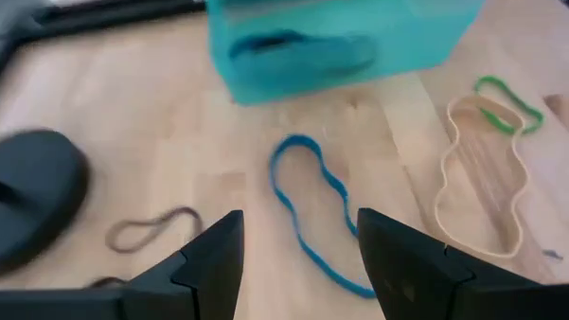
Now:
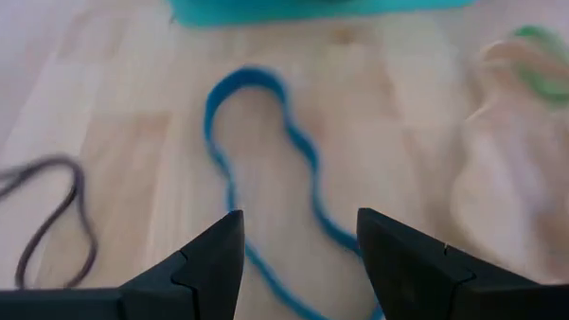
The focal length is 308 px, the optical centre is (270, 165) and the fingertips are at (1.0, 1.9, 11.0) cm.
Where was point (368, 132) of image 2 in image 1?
[377, 170]
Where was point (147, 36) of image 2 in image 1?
[217, 115]
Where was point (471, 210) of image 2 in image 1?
[450, 218]
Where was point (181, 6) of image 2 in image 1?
[239, 90]
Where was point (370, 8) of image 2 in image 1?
[371, 75]
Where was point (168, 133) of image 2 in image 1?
[246, 184]
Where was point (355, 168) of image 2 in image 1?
[371, 197]
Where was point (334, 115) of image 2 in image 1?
[353, 160]
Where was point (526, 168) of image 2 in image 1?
[487, 185]
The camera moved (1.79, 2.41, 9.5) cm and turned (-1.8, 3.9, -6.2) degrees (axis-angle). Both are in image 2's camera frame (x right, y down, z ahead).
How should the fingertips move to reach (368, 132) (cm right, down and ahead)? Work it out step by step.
Same point in image 1: (377, 170)
Lens distortion: small
Corrected for the turn = (377, 170) rotated by (1.8, -3.9, 6.2) degrees = (353, 170)
Shift in y = 170 - 132 = 38 px
Pixels from centre = 170 - 165 = 5 px
Depth = (focal length * move down - pixels from centre * move ahead) / shift = (308 * 2.41 - 5 * 9.5) / 38 = (742.28 - 47.5) / 38 = 694.78 / 38 = 18.3 cm
Right of the camera = (x - centre x) * depth / focal length = (368 - 270) * 18.3 / 308 = 5.8 cm
Down from the camera = (y - centre y) * depth / focal length = (132 - 165) * 18.3 / 308 = -2.0 cm
Offset = (right, down, depth) - fingertips = (5.8, -2.0, 18.3) - (1.0, 1.9, 11.0) = (4.8, -3.9, 7.3) cm
Between the fingers? no
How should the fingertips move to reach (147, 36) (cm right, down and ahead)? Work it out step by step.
Same point in image 1: (217, 115)
Lens distortion: small
Corrected for the turn = (217, 115) rotated by (1.8, -3.9, 6.2) degrees = (201, 98)
Shift in y = 98 - 36 = 62 px
Pixels from centre = 98 - 165 = -67 px
Depth = (focal length * move down - pixels from centre * move ahead) / shift = (308 * 2.41 - (-67) * 9.5) / 62 = (742.28 - (-636.5)) / 62 = 1378.78 / 62 = 22.2 cm
Right of the camera = (x - centre x) * depth / focal length = (147 - 270) * 22.2 / 308 = -8.9 cm
Down from the camera = (y - centre y) * depth / focal length = (36 - 165) * 22.2 / 308 = -9.3 cm
Offset = (right, down, depth) - fingertips = (-8.9, -9.3, 22.2) - (1.0, 1.9, 11.0) = (-9.9, -11.2, 11.2) cm
Between the fingers? no
